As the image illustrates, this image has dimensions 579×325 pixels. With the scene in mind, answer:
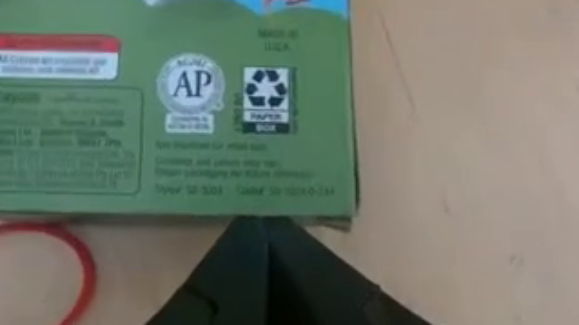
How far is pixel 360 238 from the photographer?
0.445ft

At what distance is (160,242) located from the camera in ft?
0.42

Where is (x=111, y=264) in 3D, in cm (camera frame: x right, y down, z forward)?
(-3.9, 2.2, 12.6)

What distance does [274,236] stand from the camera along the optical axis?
0.310 ft

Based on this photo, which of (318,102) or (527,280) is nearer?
(318,102)

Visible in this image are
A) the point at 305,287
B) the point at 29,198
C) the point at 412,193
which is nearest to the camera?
the point at 305,287

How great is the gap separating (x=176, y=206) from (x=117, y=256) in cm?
3.2

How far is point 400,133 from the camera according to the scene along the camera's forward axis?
14.1cm

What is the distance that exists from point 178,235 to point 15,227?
0.04 meters

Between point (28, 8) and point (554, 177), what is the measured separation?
122mm

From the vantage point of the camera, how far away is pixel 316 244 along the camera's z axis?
0.301 feet

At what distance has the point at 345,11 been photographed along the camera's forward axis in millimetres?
114

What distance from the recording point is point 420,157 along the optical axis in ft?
0.46

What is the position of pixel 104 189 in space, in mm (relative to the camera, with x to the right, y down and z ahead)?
(-33, 5, 101)

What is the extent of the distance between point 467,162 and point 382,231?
0.03 m

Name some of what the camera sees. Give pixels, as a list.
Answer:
- red rubber band [2,282]

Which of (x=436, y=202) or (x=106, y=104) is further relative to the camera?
(x=436, y=202)

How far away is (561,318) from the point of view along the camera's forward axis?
0.458 feet
